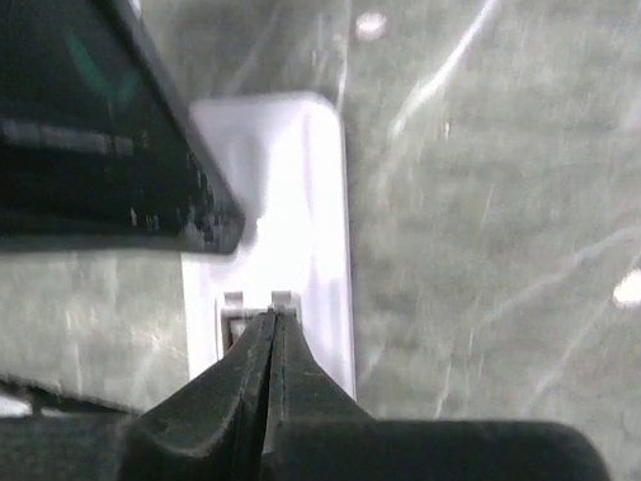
Q: checking depth order, the surface at [268, 137] or the surface at [125, 213] nearer the camera?
A: The surface at [125, 213]
Q: Guess how far the surface at [390, 274] is from the lens. [inches]
A: 6.6 in
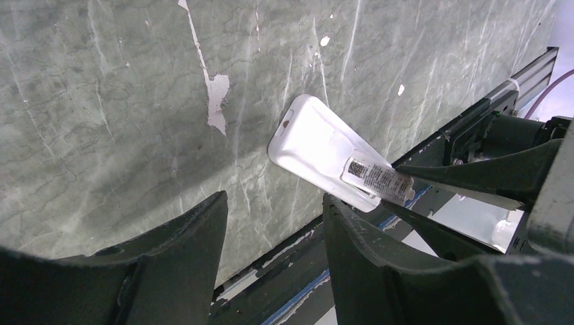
Q: checking depth order, the surface at [539, 22] or the surface at [389, 202] nearer the camera?
A: The surface at [389, 202]
Q: Guess how far the surface at [450, 116] is from the lens. [inches]
A: 13.5 in
